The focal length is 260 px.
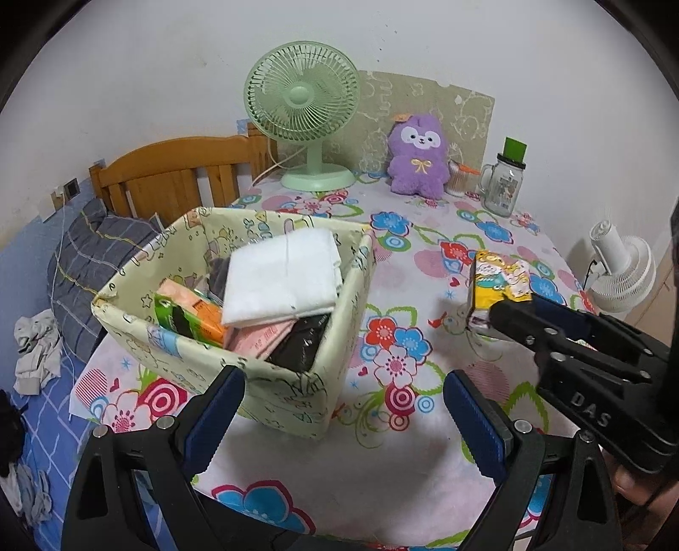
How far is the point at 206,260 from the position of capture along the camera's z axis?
0.263 meters

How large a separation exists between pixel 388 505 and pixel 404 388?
0.102 m

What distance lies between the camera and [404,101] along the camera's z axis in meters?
0.499

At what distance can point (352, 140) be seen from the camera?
59.5 centimetres

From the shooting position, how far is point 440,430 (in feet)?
0.600

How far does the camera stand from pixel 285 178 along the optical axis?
0.548 m

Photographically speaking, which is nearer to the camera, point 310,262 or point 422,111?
point 310,262

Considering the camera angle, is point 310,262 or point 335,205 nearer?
point 310,262

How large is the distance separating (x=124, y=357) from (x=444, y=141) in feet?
2.301

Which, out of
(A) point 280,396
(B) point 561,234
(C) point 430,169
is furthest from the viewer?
(B) point 561,234

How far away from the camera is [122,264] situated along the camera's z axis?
1.975 feet

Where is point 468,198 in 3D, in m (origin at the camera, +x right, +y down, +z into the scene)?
(0.312, -0.241, 0.561)

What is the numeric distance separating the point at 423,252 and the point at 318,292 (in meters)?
0.246

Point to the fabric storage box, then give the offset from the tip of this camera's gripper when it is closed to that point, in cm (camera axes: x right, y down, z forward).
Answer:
(297, 382), offset (-2.0, 0.4, -1.8)

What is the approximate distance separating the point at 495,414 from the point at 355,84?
1.654ft

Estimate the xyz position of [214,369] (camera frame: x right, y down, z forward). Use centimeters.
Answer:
(-6.9, 4.0, 12.4)

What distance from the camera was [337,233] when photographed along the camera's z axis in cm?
22.4

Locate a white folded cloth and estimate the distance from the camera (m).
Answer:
[282, 278], 0.180 m

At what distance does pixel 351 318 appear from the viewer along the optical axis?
154 millimetres
